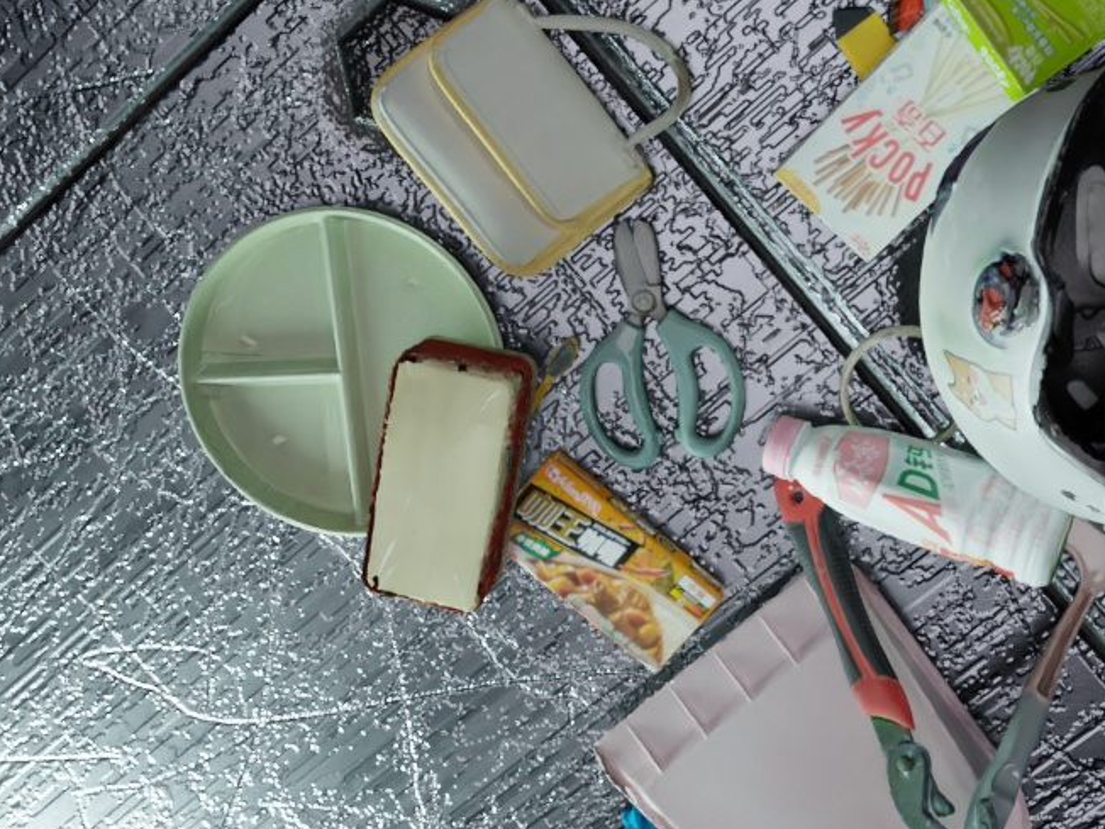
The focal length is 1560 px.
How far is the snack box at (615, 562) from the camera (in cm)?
107.0
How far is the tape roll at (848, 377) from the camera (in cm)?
102.8
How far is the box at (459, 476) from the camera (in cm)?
101.2
